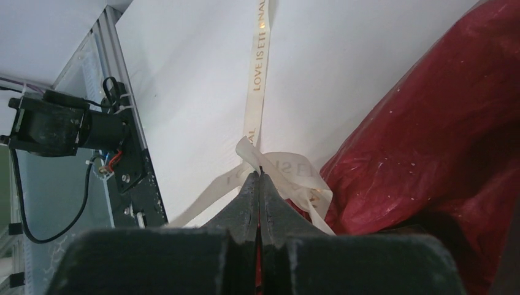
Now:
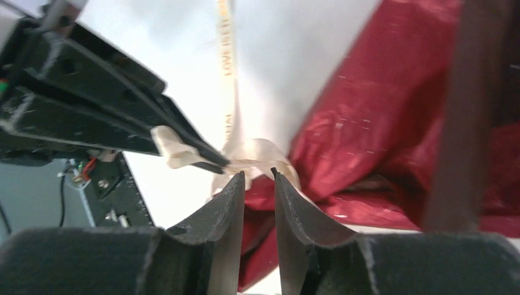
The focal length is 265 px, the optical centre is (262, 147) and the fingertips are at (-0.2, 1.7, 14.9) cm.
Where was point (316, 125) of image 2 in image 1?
[353, 159]
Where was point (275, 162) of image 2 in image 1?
[306, 187]
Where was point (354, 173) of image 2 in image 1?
[390, 217]
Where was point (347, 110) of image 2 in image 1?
[391, 150]
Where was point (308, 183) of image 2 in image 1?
[339, 217]
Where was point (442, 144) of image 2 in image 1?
[500, 204]
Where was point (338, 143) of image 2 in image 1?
[376, 182]
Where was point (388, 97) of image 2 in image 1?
[442, 142]
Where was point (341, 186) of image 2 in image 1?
[374, 229]
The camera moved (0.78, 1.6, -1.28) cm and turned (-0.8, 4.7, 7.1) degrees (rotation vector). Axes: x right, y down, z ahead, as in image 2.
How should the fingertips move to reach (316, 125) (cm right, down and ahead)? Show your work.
Match in image 1: (353, 159)
Lens distortion: small
Corrected for the turn = (353, 159) rotated by (0.8, -4.7, -7.1) degrees = (330, 145)
Shift in y = 145 - 125 = 20 px
Pixels from centre = 145 - 147 = -2 px
Depth = (focal length * move down - pixels from centre * move ahead) / shift = (265 * 1.6 - (-2) * (-1.28)) / 20 = (424 - 2.56) / 20 = 421.44 / 20 = 21.1 cm
Right of the camera = (x - centre x) * depth / focal length = (316 - 262) * 21.1 / 265 = 4.3 cm
Down from the camera = (y - centre y) * depth / focal length = (125 - 147) * 21.1 / 265 = -1.8 cm
From the fingertips = (right, down, depth) - fingertips = (4.3, -1.8, 21.1) - (-0.2, 1.7, 14.9) = (4.5, -3.5, 6.2) cm
Between the fingers? no
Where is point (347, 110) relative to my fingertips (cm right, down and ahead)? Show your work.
Match in image 1: (391, 150)
Lens distortion: small
Corrected for the turn = (391, 150) rotated by (0.8, -4.7, -7.1) degrees = (364, 132)
Shift in y = 132 - 110 = 22 px
Pixels from centre = 132 - 147 = -15 px
Depth = (focal length * move down - pixels from centre * move ahead) / shift = (265 * 1.6 - (-15) * (-1.28)) / 22 = (424 - 19.2) / 22 = 404.8 / 22 = 18.4 cm
Right of the camera = (x - centre x) * depth / focal length = (347 - 262) * 18.4 / 265 = 5.9 cm
Down from the camera = (y - centre y) * depth / focal length = (110 - 147) * 18.4 / 265 = -2.6 cm
From the fingertips = (right, down, depth) - fingertips = (5.9, -2.6, 18.4) - (-0.2, 1.7, 14.9) = (6.1, -4.3, 3.5) cm
Between the fingers? no
